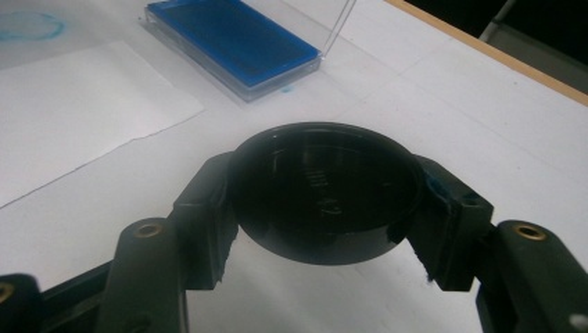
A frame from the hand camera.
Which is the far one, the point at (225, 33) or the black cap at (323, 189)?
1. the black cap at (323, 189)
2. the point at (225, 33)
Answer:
2
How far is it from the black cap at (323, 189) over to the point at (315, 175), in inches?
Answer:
0.2 inches
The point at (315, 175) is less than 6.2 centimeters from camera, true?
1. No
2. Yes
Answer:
1
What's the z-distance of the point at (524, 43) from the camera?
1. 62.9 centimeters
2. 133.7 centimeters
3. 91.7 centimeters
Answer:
2
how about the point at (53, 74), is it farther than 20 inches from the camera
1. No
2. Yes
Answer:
1
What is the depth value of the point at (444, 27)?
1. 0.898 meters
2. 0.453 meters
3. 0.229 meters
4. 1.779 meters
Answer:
2
